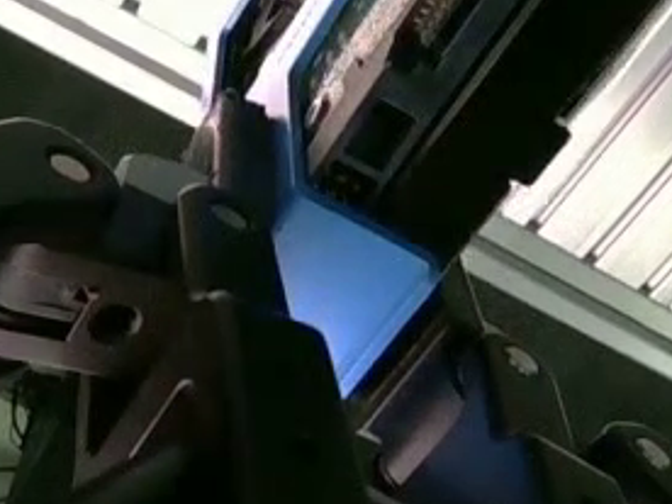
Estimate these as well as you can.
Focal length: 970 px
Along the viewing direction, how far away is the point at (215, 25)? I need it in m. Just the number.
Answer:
0.460
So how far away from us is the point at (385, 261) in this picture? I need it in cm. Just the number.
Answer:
13.2
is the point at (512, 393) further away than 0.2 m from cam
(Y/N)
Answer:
N
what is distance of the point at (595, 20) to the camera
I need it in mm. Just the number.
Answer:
121
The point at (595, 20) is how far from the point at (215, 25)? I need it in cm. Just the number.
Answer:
35.9
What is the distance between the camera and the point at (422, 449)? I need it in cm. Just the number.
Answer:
12.4
